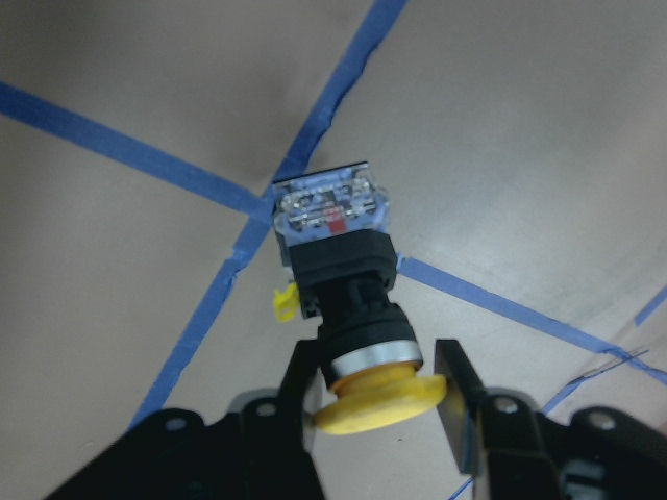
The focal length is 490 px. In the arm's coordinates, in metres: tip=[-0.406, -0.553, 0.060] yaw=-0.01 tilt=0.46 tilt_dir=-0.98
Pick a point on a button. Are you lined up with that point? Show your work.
Button: at (339, 261)
Where the gripper would land: (329, 258)
Gap right in the image: about -0.009 m (measured parallel to the ground, though from here the point appears right of the landing spot)
Gap up in the image: about 0.038 m
Image right, in the arm's axes = (cos(yaw), sin(yaw)) = (cos(-0.01), sin(-0.01)) = (1.000, -0.010)
Image up, in the arm's axes = (-sin(yaw), cos(yaw)) = (0.010, 1.000)
Move = gap right * image right + gap up * image up = -0.009 * (1.000, -0.010) + 0.038 * (0.010, 1.000) = (-0.009, 0.038) m
New position = tip + move = (-0.406, -0.553) + (-0.009, 0.038) = (-0.415, -0.515) m
Length of the move = sqrt((-0.009)^2 + 0.038^2) = 0.039 m
Lined up (within 0.02 m)? 0.039 >= 0.02, so no
